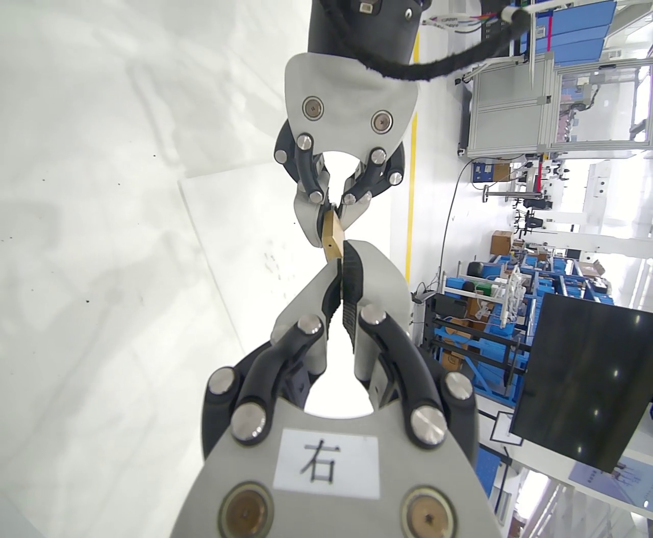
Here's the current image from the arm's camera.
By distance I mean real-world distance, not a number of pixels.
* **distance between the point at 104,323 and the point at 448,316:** 2.47m
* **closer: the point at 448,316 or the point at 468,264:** The point at 448,316
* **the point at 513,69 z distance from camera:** 2.26m
